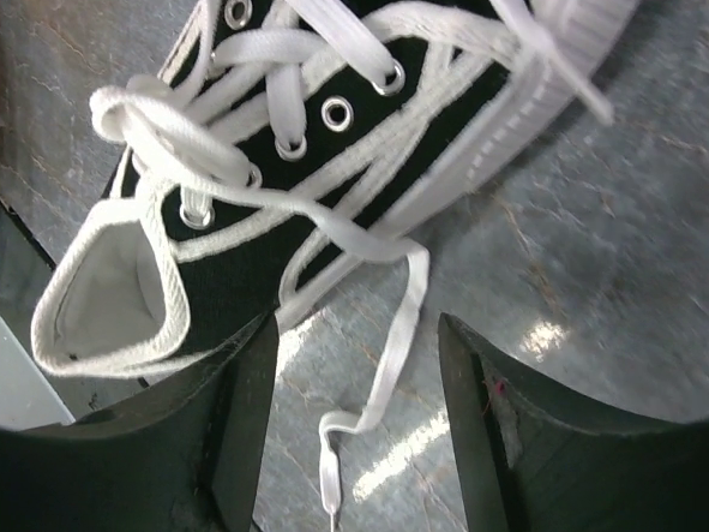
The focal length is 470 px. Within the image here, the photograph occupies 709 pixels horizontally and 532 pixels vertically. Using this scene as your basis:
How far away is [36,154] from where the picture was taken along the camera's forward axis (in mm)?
314

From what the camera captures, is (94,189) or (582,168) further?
(94,189)

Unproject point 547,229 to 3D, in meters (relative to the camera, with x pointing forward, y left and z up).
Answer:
(0.147, -0.061, 0.011)

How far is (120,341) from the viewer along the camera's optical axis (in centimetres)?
19.3

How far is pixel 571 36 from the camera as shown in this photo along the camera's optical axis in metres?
0.10

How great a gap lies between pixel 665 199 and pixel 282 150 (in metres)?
0.11

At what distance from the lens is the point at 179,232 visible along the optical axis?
0.407 ft

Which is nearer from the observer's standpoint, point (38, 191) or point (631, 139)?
point (631, 139)

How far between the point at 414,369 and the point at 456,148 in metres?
0.10

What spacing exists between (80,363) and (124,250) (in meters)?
0.05

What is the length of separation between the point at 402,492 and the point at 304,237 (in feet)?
0.48

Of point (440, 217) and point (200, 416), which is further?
point (440, 217)

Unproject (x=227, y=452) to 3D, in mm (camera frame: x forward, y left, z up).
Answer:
(94, 25, -37)

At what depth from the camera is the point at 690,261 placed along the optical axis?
5.05 inches

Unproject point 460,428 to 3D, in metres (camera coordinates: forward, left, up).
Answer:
(0.118, -0.027, -0.041)

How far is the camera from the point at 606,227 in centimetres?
13.8

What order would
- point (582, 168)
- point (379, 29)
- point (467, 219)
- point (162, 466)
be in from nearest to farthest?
1. point (162, 466)
2. point (379, 29)
3. point (582, 168)
4. point (467, 219)

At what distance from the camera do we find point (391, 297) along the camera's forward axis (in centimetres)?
18.8

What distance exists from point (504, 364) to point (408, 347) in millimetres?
91

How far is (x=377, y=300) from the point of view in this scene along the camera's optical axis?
193 mm

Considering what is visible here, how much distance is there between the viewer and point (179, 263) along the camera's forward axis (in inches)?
5.12

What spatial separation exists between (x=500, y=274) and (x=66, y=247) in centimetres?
30.2

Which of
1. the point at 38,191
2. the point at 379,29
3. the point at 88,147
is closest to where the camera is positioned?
the point at 379,29
